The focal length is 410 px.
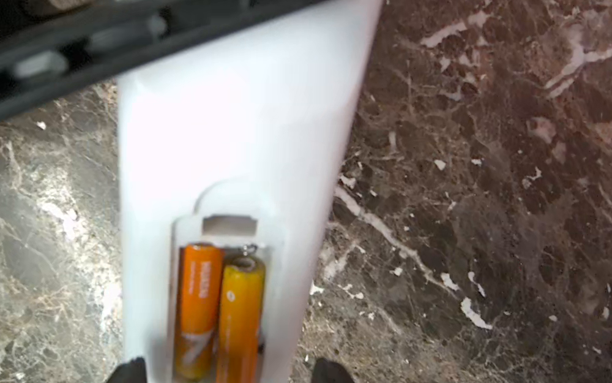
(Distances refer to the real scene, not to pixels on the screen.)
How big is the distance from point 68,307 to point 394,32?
23.1 centimetres

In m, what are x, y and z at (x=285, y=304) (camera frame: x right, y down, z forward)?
(-0.006, 0.025, 0.104)

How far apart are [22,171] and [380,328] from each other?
0.215m

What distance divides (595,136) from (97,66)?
0.914 ft

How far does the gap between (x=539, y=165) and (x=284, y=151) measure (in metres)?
0.218

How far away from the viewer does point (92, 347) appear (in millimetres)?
218

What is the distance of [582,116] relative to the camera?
0.260 m

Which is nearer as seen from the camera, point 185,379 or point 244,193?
point 244,193

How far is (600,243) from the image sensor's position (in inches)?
10.54

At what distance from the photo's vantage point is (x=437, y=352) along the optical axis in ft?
0.839

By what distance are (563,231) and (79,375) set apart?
0.915ft

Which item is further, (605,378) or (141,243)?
(605,378)

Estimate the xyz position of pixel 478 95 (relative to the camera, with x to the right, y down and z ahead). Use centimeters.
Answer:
(9.2, -5.1, 24.8)

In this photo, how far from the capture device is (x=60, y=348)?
215mm

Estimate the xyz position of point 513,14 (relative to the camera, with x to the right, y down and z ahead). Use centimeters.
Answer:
(11.1, -9.3, 24.8)

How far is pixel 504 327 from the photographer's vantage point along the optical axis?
26.2 cm

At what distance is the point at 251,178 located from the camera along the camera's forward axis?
0.273 ft

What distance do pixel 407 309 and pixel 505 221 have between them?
0.071 m

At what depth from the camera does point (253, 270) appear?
3.76 inches

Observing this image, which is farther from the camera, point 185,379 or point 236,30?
point 185,379

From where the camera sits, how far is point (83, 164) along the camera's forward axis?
209 mm

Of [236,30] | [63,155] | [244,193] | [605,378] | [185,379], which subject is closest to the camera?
[236,30]

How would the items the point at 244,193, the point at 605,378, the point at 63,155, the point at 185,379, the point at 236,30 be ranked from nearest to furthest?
1. the point at 236,30
2. the point at 244,193
3. the point at 185,379
4. the point at 63,155
5. the point at 605,378
